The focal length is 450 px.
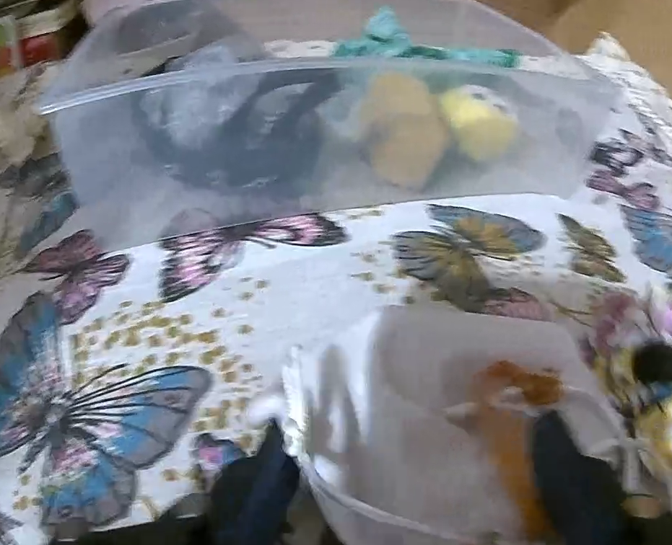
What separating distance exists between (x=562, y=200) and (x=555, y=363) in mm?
137

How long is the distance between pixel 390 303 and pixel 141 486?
0.107 meters

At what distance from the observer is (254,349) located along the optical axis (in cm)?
14.4

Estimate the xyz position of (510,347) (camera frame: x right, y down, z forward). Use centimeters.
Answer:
(5.3, 2.3, 12.6)

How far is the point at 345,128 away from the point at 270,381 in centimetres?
9.9

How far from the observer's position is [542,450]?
8.8 cm

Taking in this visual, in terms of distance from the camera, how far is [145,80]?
0.128 metres

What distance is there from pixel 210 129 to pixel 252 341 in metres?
0.077

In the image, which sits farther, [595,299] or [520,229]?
[520,229]

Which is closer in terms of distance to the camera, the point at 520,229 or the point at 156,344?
the point at 156,344

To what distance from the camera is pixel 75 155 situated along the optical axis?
13.7cm

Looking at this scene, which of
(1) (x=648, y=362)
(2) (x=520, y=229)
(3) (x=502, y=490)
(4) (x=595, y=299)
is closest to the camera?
(3) (x=502, y=490)

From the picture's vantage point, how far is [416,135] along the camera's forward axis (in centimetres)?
18.1

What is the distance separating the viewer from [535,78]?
0.169 m

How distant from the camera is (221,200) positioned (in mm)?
177

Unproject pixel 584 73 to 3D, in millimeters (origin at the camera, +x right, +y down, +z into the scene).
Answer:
(128, -113, 196)

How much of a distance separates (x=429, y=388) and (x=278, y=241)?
96mm

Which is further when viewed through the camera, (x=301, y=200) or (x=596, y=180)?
(x=596, y=180)

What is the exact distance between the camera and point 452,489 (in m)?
0.096

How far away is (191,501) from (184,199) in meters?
0.122

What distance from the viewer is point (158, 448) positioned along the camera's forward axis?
0.116 metres

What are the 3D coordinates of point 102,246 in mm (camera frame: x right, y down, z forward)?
(-101, -12, 172)

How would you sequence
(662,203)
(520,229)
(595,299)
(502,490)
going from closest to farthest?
(502,490) < (595,299) < (520,229) < (662,203)
